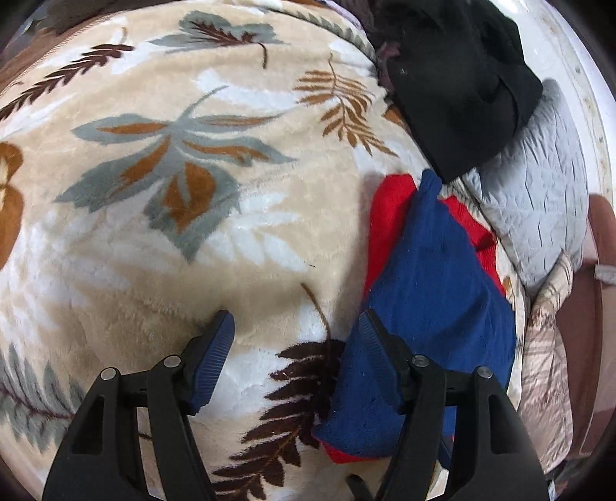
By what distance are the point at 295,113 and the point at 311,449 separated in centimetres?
25.7

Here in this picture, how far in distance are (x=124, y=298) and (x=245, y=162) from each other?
0.110 metres

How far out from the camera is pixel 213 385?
0.079 m

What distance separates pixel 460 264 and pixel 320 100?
0.217m

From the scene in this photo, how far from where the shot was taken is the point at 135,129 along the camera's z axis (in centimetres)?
12.3

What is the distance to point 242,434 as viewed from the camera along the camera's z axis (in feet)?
0.341

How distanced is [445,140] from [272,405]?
36.8 centimetres

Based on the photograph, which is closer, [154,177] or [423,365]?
[423,365]

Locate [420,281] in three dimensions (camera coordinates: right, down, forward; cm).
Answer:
(10.0, 2.3, 17.1)

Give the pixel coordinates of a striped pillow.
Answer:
[547, 339]

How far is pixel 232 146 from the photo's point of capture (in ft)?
0.479

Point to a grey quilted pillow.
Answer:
(539, 193)

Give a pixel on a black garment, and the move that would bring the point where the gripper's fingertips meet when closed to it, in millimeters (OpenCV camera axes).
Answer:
(462, 85), offset (237, -272, 79)

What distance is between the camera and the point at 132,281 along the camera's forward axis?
3.56 inches

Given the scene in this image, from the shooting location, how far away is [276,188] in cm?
15.4

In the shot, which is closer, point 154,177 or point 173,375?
point 173,375

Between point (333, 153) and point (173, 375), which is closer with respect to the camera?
point (173, 375)

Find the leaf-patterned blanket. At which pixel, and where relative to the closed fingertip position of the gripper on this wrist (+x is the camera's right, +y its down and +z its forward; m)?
(154, 231), offset (-0.073, -0.045, -0.023)

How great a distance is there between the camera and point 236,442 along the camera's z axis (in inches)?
3.95

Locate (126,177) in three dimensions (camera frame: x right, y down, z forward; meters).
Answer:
(-0.105, -0.046, 0.114)

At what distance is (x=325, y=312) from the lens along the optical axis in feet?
0.499
